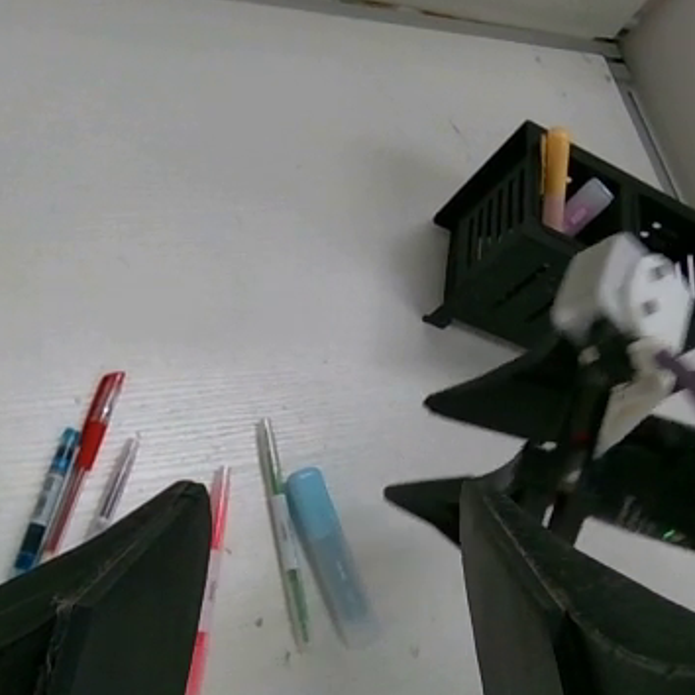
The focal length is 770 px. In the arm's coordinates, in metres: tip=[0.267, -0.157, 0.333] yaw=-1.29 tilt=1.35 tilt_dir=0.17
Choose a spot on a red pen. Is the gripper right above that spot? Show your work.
Red pen: pixel (110, 385)
Where the gripper would land: (86, 668)
Offset right in the picture ≈ -0.009 m (measured parallel to the ground, though from here the point appears right of the landing spot)
Offset up in the picture ≈ 0.163 m
Picture right, in the arm's axes = (cos(yaw), sin(yaw)) = (cos(-1.29), sin(-1.29)) = (0.277, -0.961)
Picture up, in the arm's axes = (-sin(yaw), cos(yaw)) = (0.961, 0.277)
Move = offset right × picture right + offset up × picture up = -0.009 × (0.277, -0.961) + 0.163 × (0.961, 0.277) = (0.154, 0.054) m
Goal = tip + move = (0.267, -0.157) + (0.154, 0.054) = (0.421, -0.103) m
Length of the move = √(0.154² + 0.054²) = 0.163 m
Lined up (within 0.02 m)? 0.163 ≥ 0.02, so no
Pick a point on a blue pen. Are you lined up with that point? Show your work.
Blue pen: pixel (63, 460)
Where the gripper would land: (86, 668)
Offset right in the picture ≈ -0.029 m
Offset up in the picture ≈ 0.111 m
Picture right, in the arm's axes = (cos(yaw), sin(yaw)) = (cos(-1.29), sin(-1.29)) = (0.277, -0.961)
Picture up, in the arm's axes = (-sin(yaw), cos(yaw)) = (0.961, 0.277)
Move = offset right × picture right + offset up × picture up = -0.029 × (0.277, -0.961) + 0.111 × (0.961, 0.277) = (0.099, 0.059) m
Goal = tip + move = (0.267, -0.157) + (0.099, 0.059) = (0.366, -0.098) m
Length of the move = √(0.099² + 0.059²) = 0.115 m
Lined up (within 0.02 m)? 0.115 ≥ 0.02, so no
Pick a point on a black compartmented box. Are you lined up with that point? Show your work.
Black compartmented box: pixel (507, 262)
Where the gripper would land: (86, 668)
Offset right in the picture ≈ 0.226 m
Offset up in the picture ≈ 0.266 m
Picture right, in the arm's axes = (cos(yaw), sin(yaw)) = (cos(-1.29), sin(-1.29)) = (0.277, -0.961)
Picture up, in the arm's axes = (-sin(yaw), cos(yaw)) = (0.961, 0.277)
Move = offset right × picture right + offset up × picture up = 0.226 × (0.277, -0.961) + 0.266 × (0.961, 0.277) = (0.318, -0.144) m
Goal = tip + move = (0.267, -0.157) + (0.318, -0.144) = (0.585, -0.301) m
Length of the move = √(0.318² + (-0.144)²) = 0.349 m
Lined up (within 0.02 m)? 0.349 ≥ 0.02, so no
